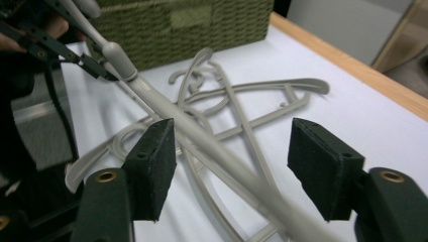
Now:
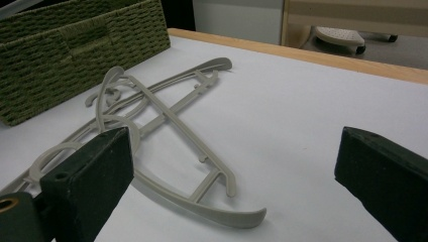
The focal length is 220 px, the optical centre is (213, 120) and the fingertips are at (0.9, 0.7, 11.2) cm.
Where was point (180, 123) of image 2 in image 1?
[254, 143]
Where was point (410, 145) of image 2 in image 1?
out of view
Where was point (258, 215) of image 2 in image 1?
out of view
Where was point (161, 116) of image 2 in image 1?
[238, 128]
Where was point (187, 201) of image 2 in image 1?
out of view
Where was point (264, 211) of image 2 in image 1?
out of view
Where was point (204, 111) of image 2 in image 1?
[282, 136]
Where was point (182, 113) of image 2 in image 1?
[259, 130]
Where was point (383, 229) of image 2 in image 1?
out of view
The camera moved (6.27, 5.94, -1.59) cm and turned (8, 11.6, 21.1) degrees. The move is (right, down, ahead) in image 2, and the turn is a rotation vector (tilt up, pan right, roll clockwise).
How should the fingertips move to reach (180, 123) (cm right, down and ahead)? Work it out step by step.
Same point in image 1: (254, 143)
Lens distortion: small
With the camera's turn undone = (254, 143) rotated by (-8, -11.6, -21.1) degrees = (221, 165)
Shift in y = 165 - 123 = 42 px
Pixels from centre = 165 - 120 = 45 px
Depth = (focal length × move down - pixels from centre × move ahead) / shift = (220 × 5.94 - 45 × (-1.59)) / 42 = (1306.8 - (-71.55)) / 42 = 1378.35 / 42 = 32.8 cm
Right of the camera = (x - centre x) × depth / focal length = (180 - 213) × 32.8 / 220 = -4.9 cm
Down from the camera = (y - centre y) × depth / focal length = (123 - 120) × 32.8 / 220 = 0.4 cm
Offset = (right, down, depth) - fingertips = (-4.9, 0.4, 32.8) - (0.9, 0.7, 11.2) = (-5.8, -0.3, 21.6) cm
Between the fingers? no
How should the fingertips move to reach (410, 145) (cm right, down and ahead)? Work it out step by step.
Same point in image 1: out of view, so can't triangulate
Depth ≈ 25.7 cm
Right of the camera ≈ 23.2 cm
Down from the camera ≈ 2.9 cm
Offset = (right, down, depth) - fingertips = (23.2, 2.9, 25.7) - (0.9, 0.7, 11.2) = (22.3, 2.2, 14.5) cm
Between the fingers? no
